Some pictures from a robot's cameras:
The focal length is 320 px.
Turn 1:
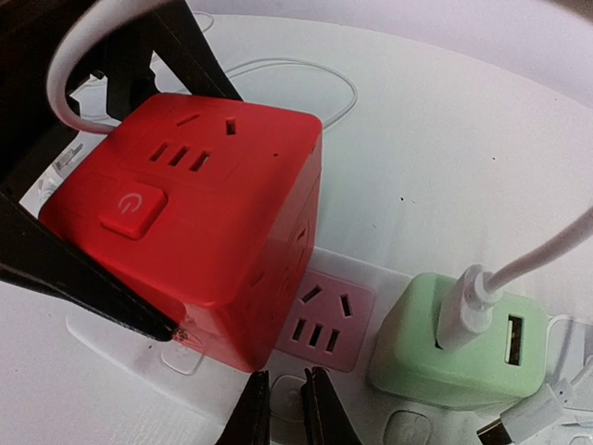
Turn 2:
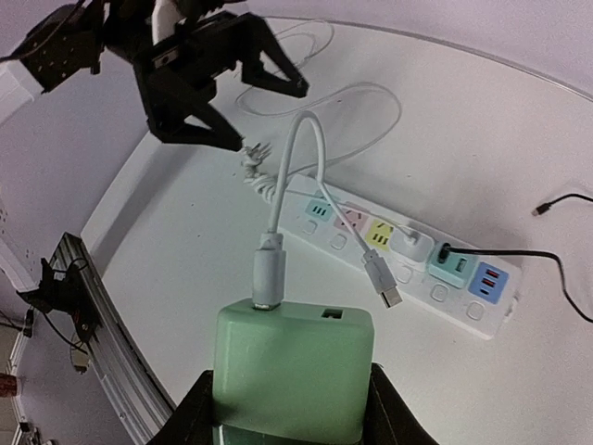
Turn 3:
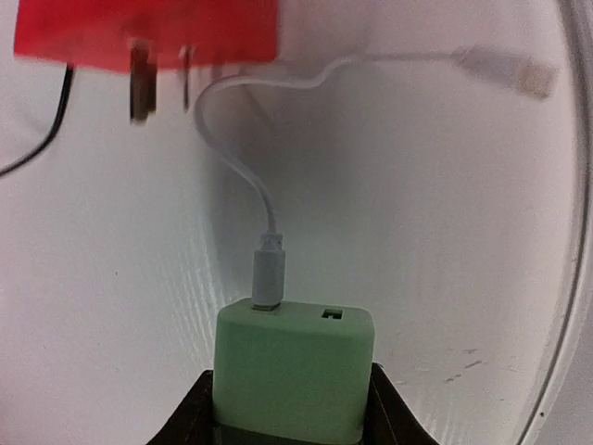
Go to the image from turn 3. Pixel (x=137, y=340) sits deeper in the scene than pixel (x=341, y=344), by 7.5 cm.
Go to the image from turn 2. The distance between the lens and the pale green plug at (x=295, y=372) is 6.6 cm.
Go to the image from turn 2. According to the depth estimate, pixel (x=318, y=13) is 58.8 cm from the camera.
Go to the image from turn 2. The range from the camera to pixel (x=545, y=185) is 29.5 cm.
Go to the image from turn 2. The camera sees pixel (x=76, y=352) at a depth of 51.7 cm.
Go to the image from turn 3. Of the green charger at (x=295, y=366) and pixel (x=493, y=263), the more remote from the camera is pixel (x=493, y=263).
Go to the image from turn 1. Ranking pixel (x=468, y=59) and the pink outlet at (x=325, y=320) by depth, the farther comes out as pixel (x=468, y=59).
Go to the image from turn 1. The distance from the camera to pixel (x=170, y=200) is 6.3 cm.
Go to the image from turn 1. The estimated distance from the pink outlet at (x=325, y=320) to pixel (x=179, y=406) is 7.7 cm.
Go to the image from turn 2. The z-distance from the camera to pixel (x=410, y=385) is 29.1 cm.
